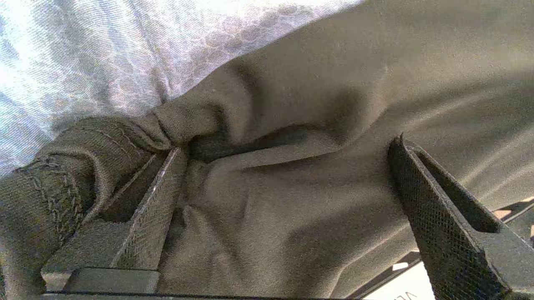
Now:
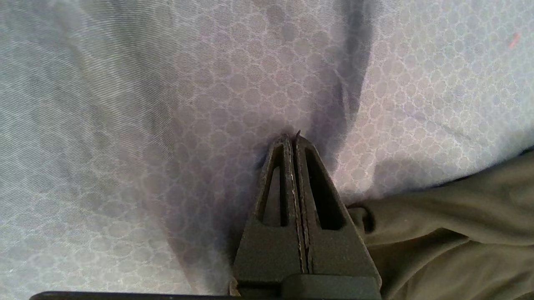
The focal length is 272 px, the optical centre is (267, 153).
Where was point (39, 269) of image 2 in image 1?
out of view
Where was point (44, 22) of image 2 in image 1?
out of view
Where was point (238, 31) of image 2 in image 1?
out of view
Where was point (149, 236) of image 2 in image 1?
out of view
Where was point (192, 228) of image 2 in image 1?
out of view
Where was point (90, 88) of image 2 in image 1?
out of view
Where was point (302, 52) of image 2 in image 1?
out of view
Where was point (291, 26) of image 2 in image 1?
out of view
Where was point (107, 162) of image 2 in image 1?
out of view
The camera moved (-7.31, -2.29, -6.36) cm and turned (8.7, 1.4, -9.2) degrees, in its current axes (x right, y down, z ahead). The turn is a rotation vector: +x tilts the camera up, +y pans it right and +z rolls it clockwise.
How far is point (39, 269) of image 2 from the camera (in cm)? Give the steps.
Same point in image 1: out of view, so can't triangulate
Estimated depth ~ 10.5 cm
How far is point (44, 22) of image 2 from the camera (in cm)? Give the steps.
Same point in image 1: out of view, so can't triangulate
Estimated depth ~ 8.6 cm
